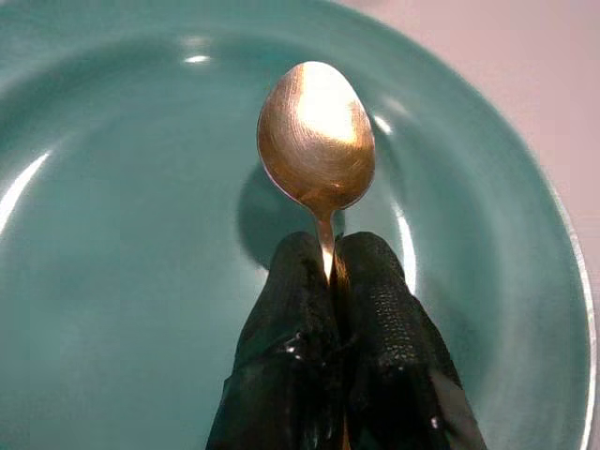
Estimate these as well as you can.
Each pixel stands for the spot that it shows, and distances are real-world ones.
pixel 336,37 ↔ pixel 463,146 distance:
6.6 cm
measured depth of pixel 362,122:
11.9 cm
estimated depth of pixel 463,146:
13.9 cm
